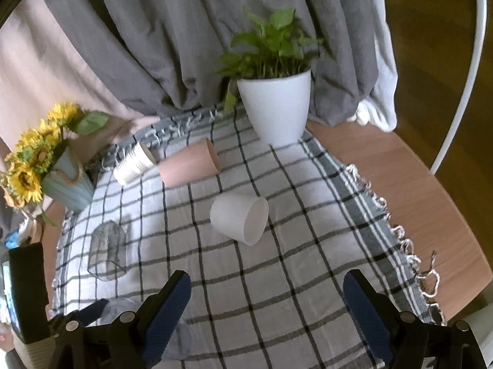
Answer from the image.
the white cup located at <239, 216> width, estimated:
83 mm
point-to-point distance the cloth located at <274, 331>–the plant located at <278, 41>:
402 mm
